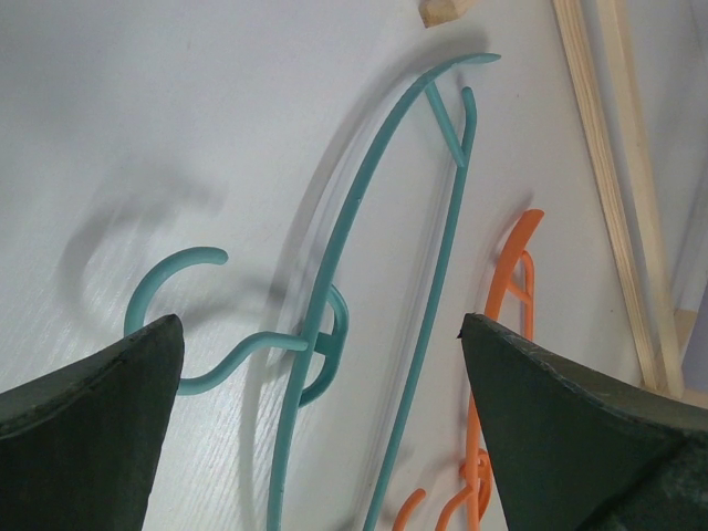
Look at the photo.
How far off is the spot at pixel (96, 472) from whoever took this picture? Answer in a sentence.
The spot at pixel (96, 472) lies at roughly 90 mm from the camera.
Camera-to-spot at pixel (195, 305) range? Answer in a sentence.
The camera sees the spot at pixel (195, 305) at a depth of 203 mm.
Distance between the spot at pixel (195, 305) and the spot at pixel (511, 388) please
Answer in a sentence.
From the spot at pixel (195, 305) to the spot at pixel (511, 388) it is 139 mm.
Camera-to-spot at pixel (416, 407) range? Answer in a sentence.
From the viewpoint of this photo, the spot at pixel (416, 407) is 322 mm away.
Okay, the spot at pixel (578, 467) versus the spot at pixel (344, 247): which one's closer to the camera? Answer in a sentence.
Measured from the camera, the closer of the spot at pixel (578, 467) and the spot at pixel (344, 247) is the spot at pixel (578, 467).
The spot at pixel (511, 388) or the spot at pixel (58, 271), farther from camera? Answer in a sentence.
When the spot at pixel (511, 388) and the spot at pixel (58, 271) are compared by camera distance, the farther is the spot at pixel (58, 271).
need distance the spot at pixel (578, 467) to the spot at pixel (96, 472)
Answer in a sentence.
Measured in 3D, the distance from the spot at pixel (578, 467) to the spot at pixel (96, 472) is 90 mm.
What distance separates the spot at pixel (416, 407) from the spot at pixel (344, 247)? Answer in a sentence.
As the crow flies, the spot at pixel (416, 407) to the spot at pixel (344, 247) is 133 mm.
